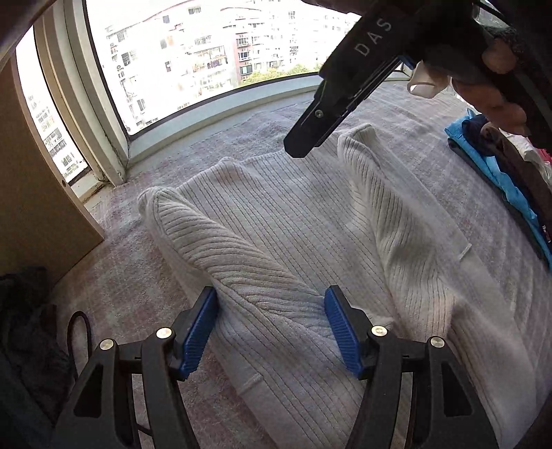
I'd like the distance from the camera to the spot at pixel (171,88). Answer in inches.
9.3
I'd like the distance from the camera to the spot at pixel (102,322). Answer in inches.
4.7
I'd like the distance from the camera to the spot at pixel (278,139). Answer in inches.
8.8
I'd like the distance from the camera to the spot at pixel (365,352). Answer in inches.
2.6
I'd like the distance from the camera to the spot at pixel (221,173). Answer in inches.
7.4
I'd like the distance from the camera to the spot at pixel (267,114). Answer in inches.
10.3
Quick one: depth of the spot at pixel (240,224), in inches?
6.4
